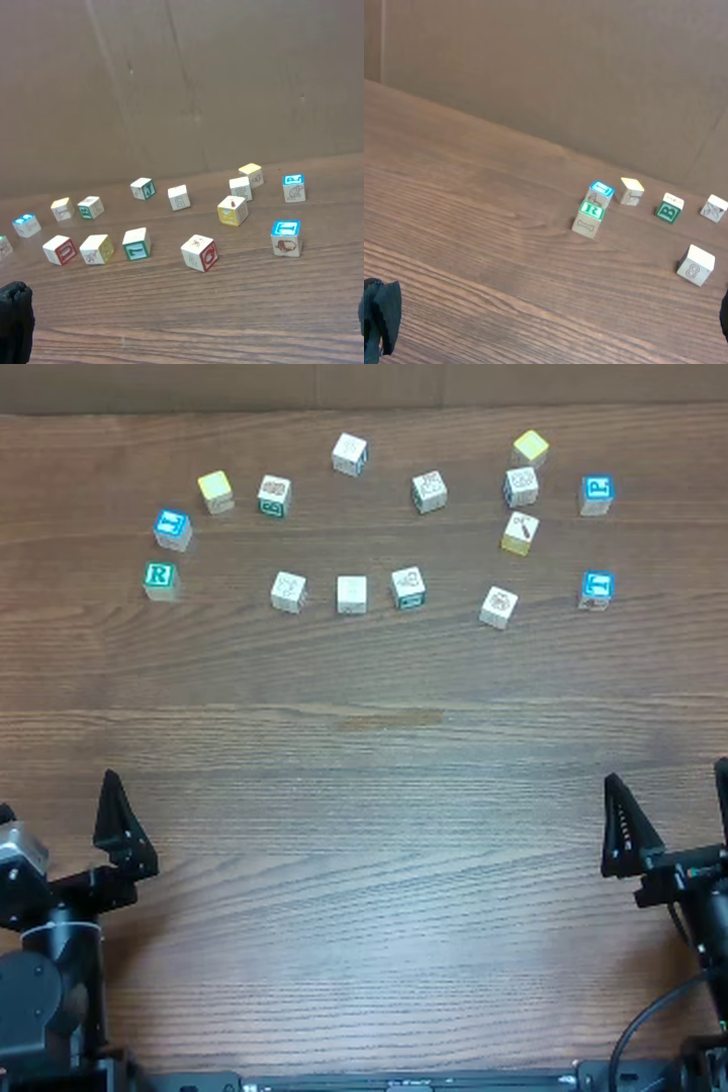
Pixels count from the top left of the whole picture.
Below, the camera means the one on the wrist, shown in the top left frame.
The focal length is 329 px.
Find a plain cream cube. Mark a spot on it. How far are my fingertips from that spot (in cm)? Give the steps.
Where the fingertips would meet: pixel (203, 301), depth ≈ 9.5 cm
Plain cream cube: pixel (95, 247), depth ≈ 44.4 cm
Forward = object depth − fingertip depth = 44.4 − 9.5 = 34.9 cm
Right of the fingertips ≈ -14.7 cm
Down from the fingertips ≈ 5.7 cm
Straight-line distance = √(forward² + right² + down²) = √(34.9² + (-14.7)² + 5.7²) = 38.3 cm
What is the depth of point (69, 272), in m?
0.459
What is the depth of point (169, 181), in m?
0.669
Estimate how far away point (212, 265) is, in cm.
40.0
